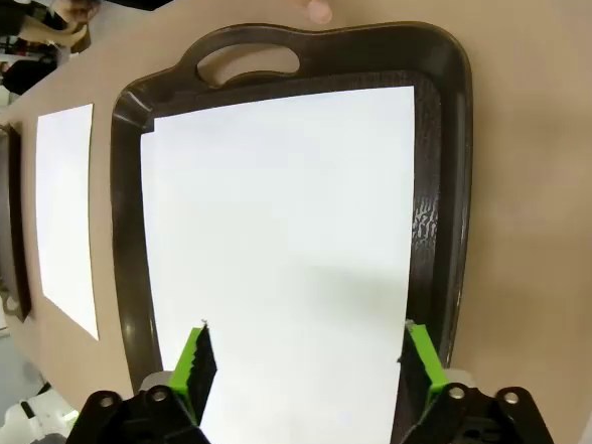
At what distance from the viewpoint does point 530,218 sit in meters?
0.16

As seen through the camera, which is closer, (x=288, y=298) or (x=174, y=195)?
(x=288, y=298)

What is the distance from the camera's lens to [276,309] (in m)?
0.25

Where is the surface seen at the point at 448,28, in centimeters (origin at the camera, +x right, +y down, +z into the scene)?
(8.4, -10.9, 17.0)

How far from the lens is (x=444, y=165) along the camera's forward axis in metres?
0.18

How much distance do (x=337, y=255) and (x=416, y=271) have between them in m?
0.05

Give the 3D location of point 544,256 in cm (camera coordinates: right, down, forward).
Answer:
(13.0, 1.7, 15.9)

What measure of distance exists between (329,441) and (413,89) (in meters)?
0.25

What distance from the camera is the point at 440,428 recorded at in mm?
72

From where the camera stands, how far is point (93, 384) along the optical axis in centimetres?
45.4

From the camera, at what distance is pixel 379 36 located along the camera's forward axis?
0.17 metres

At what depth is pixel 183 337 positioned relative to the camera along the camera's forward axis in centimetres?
30.5

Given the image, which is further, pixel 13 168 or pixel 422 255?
pixel 13 168

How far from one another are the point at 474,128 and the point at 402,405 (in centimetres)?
17.2

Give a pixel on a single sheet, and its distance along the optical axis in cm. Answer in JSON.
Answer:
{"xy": [67, 218], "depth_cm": 42.0}

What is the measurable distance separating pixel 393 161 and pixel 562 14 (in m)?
0.14

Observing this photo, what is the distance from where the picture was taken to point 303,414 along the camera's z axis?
0.805 feet

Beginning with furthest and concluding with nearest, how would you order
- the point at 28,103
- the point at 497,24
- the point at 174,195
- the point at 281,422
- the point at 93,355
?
the point at 28,103 > the point at 93,355 > the point at 174,195 > the point at 281,422 > the point at 497,24
